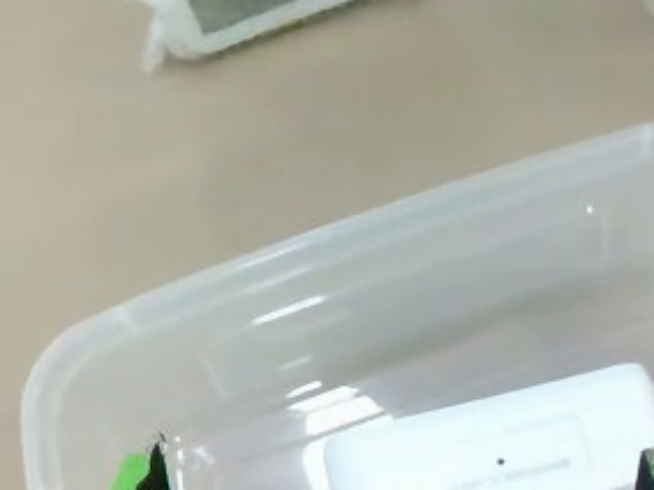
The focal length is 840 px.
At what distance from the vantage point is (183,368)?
14.32 inches

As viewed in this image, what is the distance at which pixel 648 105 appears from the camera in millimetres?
446

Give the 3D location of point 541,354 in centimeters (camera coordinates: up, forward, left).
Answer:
(-5.3, 39.2, -10.3)

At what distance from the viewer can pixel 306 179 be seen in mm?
465

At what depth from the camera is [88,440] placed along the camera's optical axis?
347 mm

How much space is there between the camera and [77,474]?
0.327 m

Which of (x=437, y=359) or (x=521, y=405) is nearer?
(x=521, y=405)

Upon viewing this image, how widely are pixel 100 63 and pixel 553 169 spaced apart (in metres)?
0.334

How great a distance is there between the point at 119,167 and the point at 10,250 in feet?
0.272

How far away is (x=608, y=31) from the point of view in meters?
0.475

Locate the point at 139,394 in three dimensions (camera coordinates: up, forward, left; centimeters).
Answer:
(-6.7, 36.7, 8.4)

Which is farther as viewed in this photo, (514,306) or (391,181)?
(391,181)

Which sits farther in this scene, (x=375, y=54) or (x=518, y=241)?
(x=375, y=54)

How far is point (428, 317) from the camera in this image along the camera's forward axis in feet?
1.269

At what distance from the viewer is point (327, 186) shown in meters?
0.460

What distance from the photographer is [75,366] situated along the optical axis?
1.072 ft

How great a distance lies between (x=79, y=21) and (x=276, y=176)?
21.0 cm

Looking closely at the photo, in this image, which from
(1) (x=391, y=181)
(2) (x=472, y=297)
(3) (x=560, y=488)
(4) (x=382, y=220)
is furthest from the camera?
(1) (x=391, y=181)

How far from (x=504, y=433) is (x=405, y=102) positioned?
22.9 centimetres

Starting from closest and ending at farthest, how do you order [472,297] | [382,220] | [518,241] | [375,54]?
1. [382,220]
2. [518,241]
3. [472,297]
4. [375,54]

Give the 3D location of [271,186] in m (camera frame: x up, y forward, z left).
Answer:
(0.033, 0.467, 0.031)

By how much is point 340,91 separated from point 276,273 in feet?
0.614

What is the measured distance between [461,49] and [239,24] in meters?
0.135
